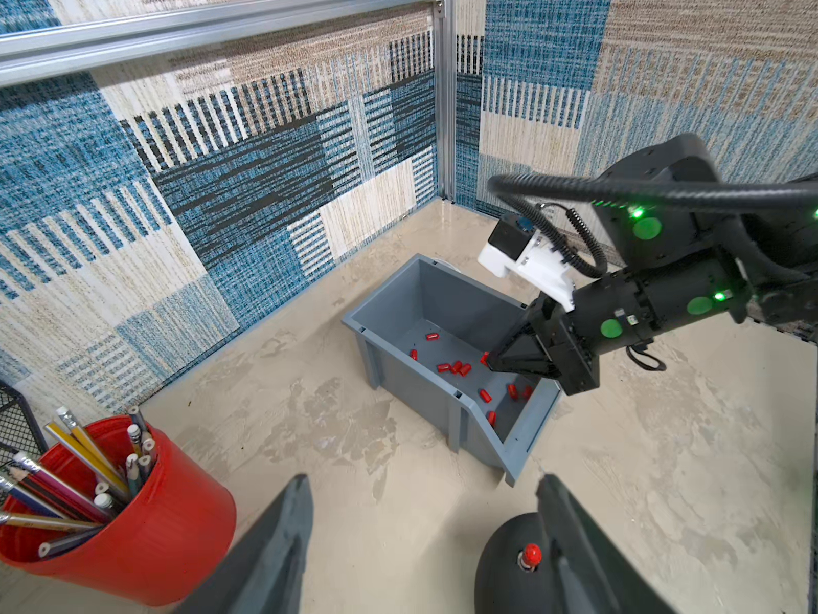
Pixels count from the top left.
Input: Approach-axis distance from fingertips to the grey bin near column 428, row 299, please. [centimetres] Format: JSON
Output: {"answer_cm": 41.4}
